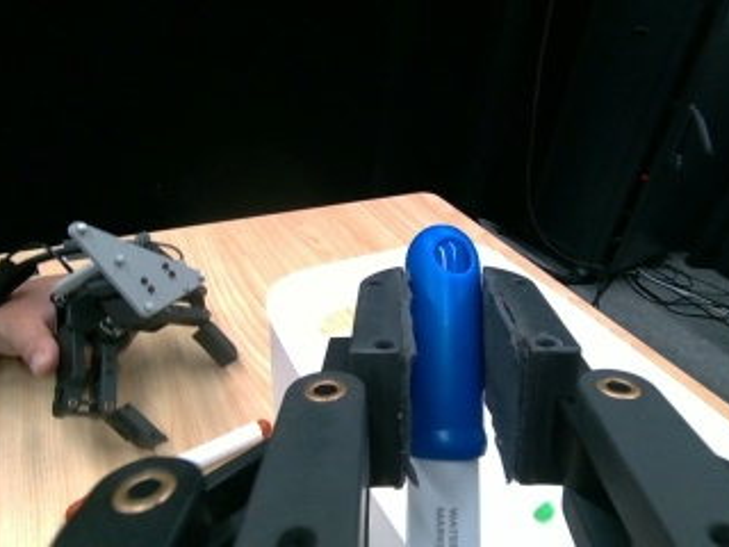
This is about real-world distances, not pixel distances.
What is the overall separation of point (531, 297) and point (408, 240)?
583mm

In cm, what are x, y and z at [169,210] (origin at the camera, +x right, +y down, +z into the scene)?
(-45.6, -14.8, 120.1)

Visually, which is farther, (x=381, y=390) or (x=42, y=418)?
(x=42, y=418)

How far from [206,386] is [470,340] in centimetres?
37.5

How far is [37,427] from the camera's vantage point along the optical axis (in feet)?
1.252

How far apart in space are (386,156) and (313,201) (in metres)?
0.258

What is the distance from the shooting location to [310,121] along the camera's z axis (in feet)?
4.170

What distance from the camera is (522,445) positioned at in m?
0.077

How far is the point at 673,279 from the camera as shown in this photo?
1.956 metres

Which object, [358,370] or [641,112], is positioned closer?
[358,370]

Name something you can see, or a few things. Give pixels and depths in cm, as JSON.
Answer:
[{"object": "blue-capped marker", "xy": [447, 343], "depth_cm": 9.7}]

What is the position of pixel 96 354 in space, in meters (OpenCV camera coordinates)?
(-0.188, 0.057, 0.362)

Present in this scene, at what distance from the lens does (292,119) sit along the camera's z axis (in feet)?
4.081

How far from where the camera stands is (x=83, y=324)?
353mm

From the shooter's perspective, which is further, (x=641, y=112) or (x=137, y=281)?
(x=641, y=112)

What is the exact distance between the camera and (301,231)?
66.3cm

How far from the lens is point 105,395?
34.8 centimetres

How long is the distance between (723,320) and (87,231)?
82.65 inches
